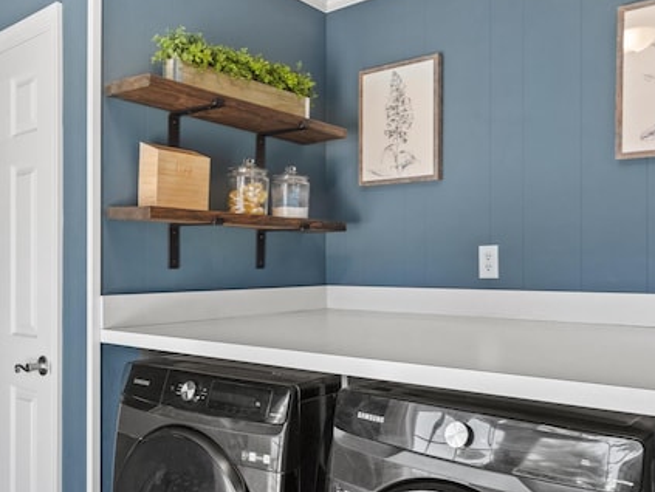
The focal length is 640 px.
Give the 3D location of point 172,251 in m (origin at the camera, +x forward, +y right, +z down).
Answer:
(2.13, -0.51, 0.02)

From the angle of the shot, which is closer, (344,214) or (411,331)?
(411,331)

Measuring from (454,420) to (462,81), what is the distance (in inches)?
58.7

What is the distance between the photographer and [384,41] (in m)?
2.57

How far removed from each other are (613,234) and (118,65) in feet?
5.27

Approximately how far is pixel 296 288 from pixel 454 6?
122 centimetres

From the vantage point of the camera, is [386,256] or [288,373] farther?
[386,256]

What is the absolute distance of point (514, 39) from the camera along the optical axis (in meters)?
2.20

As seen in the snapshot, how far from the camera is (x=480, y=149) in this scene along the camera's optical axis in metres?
2.28

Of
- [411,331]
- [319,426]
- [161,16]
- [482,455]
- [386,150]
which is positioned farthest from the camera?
[386,150]

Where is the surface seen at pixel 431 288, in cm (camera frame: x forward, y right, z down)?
(238, 39, 16)

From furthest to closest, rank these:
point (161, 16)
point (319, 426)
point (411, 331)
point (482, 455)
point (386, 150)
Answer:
point (386, 150), point (161, 16), point (411, 331), point (319, 426), point (482, 455)

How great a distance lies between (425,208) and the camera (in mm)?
2423

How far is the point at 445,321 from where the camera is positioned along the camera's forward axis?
6.95ft

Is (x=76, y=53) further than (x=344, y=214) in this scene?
No

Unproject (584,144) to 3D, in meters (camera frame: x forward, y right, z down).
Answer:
(2.04, 0.82, -0.32)

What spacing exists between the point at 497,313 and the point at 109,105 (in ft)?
4.67

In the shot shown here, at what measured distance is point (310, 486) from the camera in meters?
1.46

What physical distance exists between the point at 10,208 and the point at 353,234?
4.16ft

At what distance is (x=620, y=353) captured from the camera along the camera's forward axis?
133 centimetres

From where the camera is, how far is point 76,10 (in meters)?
1.98

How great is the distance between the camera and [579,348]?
1413mm

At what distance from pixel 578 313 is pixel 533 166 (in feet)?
1.67
